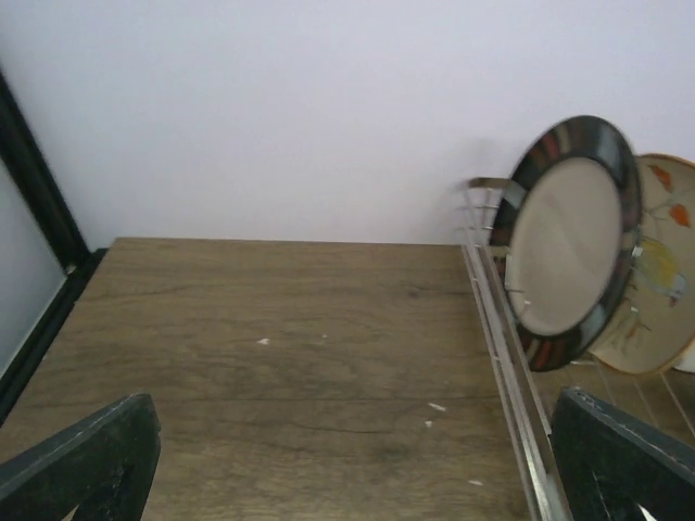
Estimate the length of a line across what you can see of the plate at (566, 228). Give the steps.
Real size ~ 21.3 cm
Edge pixels: (530, 368), (596, 117)
Size in the image = sqrt((596 - 530)**2 + (368 - 117)**2) = 260 px
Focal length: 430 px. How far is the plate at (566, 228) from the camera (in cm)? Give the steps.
Distance = focal length * real size / size in the image = 430 * 21.3 / 260 = 35.2 cm
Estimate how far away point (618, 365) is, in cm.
38.5
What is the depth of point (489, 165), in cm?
49.6
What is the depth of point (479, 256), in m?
0.501
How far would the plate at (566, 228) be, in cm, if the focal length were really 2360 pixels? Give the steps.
Distance = focal length * real size / size in the image = 2360 * 21.3 / 260 = 193.3 cm
